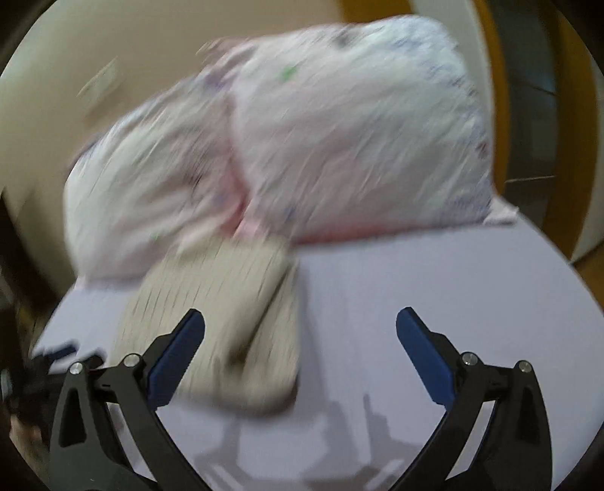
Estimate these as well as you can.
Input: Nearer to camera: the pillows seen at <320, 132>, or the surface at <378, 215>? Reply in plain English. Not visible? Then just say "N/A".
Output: The pillows seen at <320, 132> is closer.
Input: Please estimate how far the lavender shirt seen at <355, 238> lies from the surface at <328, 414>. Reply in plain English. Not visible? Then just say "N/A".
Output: N/A
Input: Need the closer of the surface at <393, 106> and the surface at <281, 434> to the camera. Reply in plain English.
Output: I'd say the surface at <281, 434>.
